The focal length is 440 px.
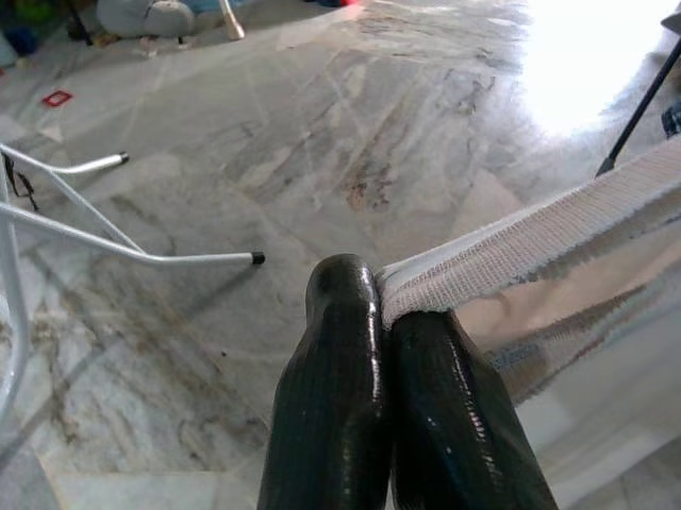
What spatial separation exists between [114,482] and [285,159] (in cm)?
79.7

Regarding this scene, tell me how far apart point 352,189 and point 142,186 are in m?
0.536

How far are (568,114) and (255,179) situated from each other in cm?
91.5

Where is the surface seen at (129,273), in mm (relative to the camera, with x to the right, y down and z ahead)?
(-470, 42, 926)

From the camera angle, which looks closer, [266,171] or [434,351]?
[434,351]

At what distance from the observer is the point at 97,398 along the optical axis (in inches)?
30.19

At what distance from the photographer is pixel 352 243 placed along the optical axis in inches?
37.85

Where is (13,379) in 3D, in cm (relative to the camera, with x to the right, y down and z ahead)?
(-54.3, 20.5, 69.6)

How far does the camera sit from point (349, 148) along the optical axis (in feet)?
3.820

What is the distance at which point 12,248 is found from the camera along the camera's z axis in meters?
0.608

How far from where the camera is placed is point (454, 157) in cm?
113.7

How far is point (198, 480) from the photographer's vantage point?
682 millimetres

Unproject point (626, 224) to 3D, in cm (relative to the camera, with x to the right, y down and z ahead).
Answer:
(4.8, -0.5, 7.4)

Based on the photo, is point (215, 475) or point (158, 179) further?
point (158, 179)

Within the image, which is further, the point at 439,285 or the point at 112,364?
the point at 112,364

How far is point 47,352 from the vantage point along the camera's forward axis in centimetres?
82.3

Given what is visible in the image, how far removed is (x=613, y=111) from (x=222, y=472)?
53.68 inches

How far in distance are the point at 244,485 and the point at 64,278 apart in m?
0.597

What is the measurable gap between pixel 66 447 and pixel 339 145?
0.896 metres

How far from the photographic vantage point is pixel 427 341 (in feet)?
0.210

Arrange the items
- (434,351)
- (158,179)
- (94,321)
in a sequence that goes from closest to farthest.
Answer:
1. (434,351)
2. (94,321)
3. (158,179)

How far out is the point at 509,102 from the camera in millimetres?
1286

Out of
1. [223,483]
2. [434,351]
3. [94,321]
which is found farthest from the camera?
[94,321]
